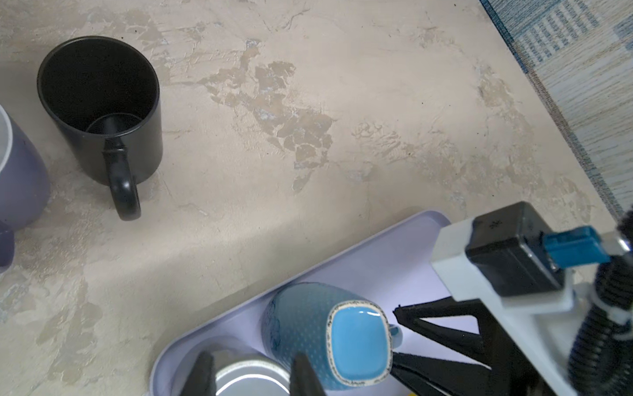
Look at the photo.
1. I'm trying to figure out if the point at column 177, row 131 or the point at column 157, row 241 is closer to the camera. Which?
the point at column 157, row 241
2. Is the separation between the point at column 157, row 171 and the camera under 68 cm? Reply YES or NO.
YES
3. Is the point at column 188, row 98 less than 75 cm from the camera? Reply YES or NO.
YES
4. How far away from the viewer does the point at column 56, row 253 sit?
22.3 cm
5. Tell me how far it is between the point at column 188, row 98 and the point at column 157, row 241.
15.7 cm
